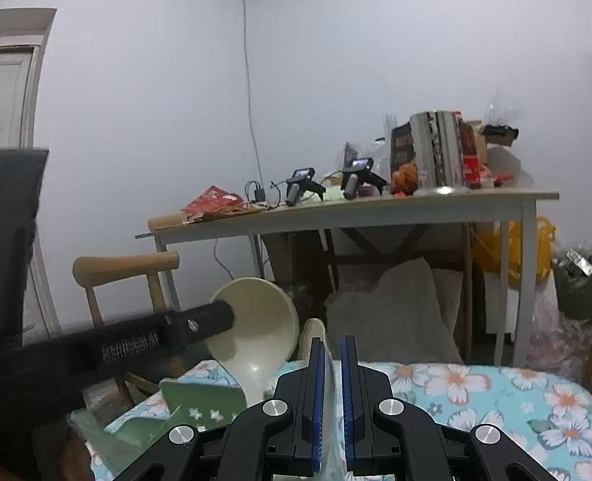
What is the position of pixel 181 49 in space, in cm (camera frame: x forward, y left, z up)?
(160.0, 76.5, 122.8)

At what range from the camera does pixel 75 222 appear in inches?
43.68

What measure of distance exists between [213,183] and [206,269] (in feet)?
1.72

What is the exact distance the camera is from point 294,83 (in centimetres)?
193.0

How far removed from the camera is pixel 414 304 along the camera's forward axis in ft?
3.60

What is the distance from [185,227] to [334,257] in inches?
42.94

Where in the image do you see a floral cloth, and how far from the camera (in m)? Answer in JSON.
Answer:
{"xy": [503, 394], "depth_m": 0.247}

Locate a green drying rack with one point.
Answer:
(199, 399)

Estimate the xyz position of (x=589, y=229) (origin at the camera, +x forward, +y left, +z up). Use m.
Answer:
(1.137, -1.622, 0.119)

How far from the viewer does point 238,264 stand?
6.427ft

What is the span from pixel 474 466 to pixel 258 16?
2760 mm

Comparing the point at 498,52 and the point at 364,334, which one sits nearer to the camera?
the point at 364,334

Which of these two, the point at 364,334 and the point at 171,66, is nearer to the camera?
the point at 364,334

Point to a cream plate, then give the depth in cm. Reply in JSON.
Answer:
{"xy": [262, 327], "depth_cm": 19.1}

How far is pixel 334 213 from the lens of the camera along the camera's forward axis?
62.4 cm

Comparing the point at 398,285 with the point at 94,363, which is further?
the point at 398,285

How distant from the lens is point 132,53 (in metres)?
1.30

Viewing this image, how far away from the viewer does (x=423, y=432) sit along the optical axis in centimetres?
6.1

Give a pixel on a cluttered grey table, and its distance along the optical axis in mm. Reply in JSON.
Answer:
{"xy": [378, 208], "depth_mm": 574}

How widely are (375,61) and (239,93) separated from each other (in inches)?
38.38

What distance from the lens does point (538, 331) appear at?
0.91 m
